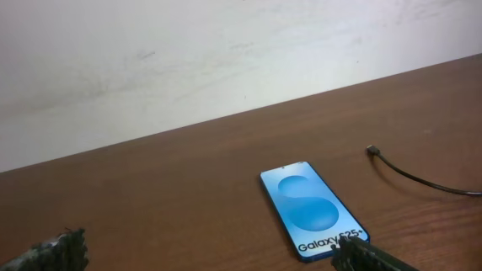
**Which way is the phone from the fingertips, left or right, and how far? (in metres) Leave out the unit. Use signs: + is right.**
+0.117

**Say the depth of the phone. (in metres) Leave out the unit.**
0.306

